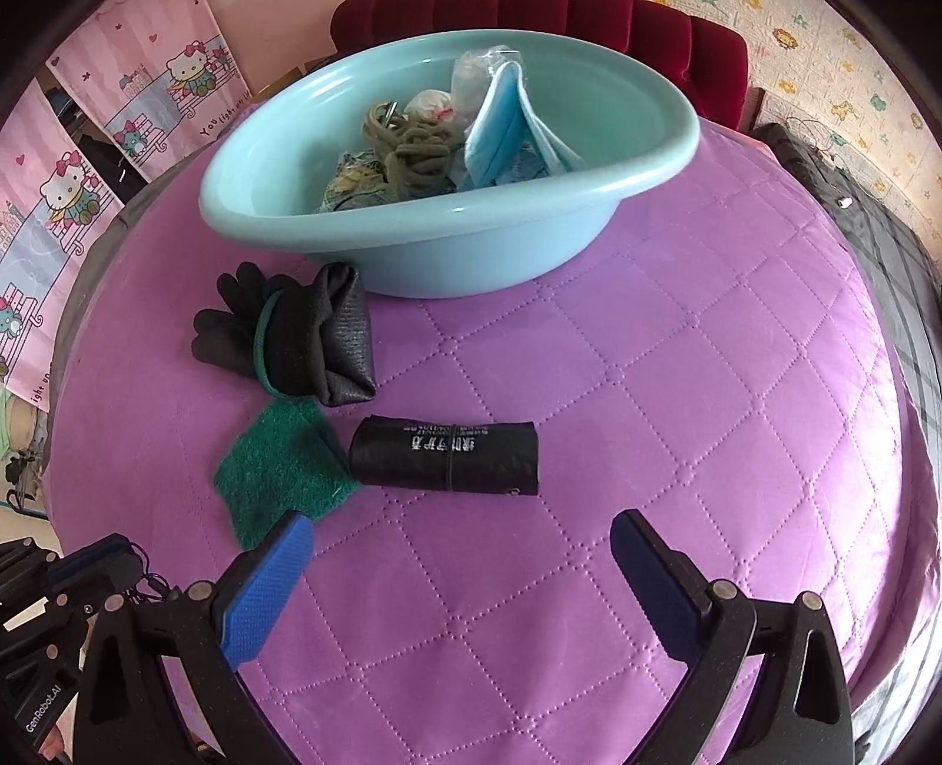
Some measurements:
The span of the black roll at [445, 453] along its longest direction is 0.077 m.
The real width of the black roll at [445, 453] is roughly 0.027 m.
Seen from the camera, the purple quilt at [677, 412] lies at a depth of 0.152 m.
